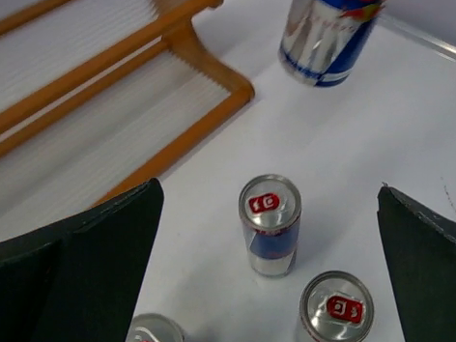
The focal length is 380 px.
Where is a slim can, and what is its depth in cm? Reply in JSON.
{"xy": [335, 319], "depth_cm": 25.8}
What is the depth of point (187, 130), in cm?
48.9
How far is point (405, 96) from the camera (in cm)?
55.8
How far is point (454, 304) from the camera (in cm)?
8.2
